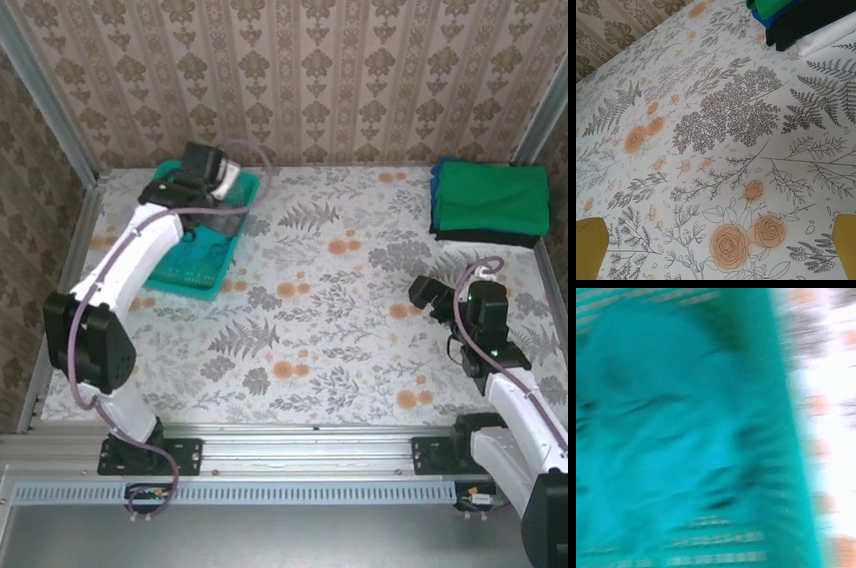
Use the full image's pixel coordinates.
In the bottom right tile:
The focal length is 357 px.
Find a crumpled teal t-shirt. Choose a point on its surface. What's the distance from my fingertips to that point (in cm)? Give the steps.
Where the fingertips would meet: pixel (692, 536), depth ≈ 9.4 cm
Crumpled teal t-shirt: pixel (646, 451), depth ≈ 27.2 cm
Ahead = object depth − fingertip depth = 27.2 − 9.4 = 17.8 cm
Right of the fingertips ≈ -3.2 cm
Down from the fingertips ≈ 0.0 cm
Total distance = √(ahead² + right² + down²) = √(17.8² + (-3.2)² + 0.0²) = 18.1 cm
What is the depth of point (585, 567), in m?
0.32
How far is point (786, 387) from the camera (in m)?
0.20
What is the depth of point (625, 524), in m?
0.29
